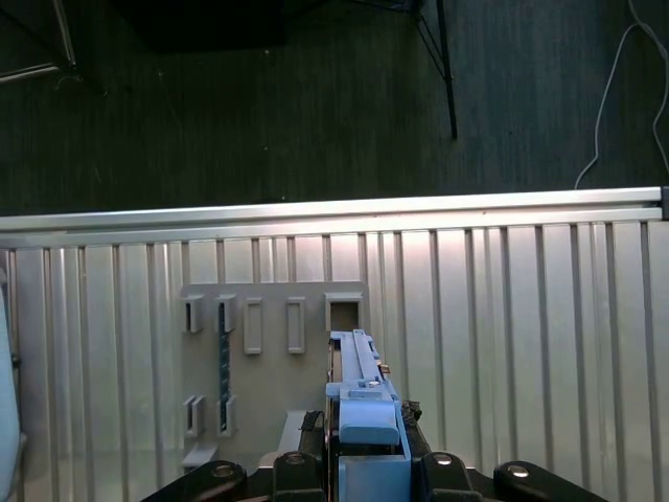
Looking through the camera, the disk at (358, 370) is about eighteen centimetres away.
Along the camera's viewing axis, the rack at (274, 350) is forty-five centimetres out.
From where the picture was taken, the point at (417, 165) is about one hundred twenty-seven centimetres away.
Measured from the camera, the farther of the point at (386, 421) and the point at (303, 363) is the point at (303, 363).
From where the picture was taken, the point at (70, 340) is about forty-six centimetres away.
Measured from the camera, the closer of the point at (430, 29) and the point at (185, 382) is the point at (185, 382).
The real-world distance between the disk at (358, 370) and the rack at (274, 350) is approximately twenty-eight centimetres.
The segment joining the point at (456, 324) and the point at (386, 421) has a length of thirty-six centimetres.
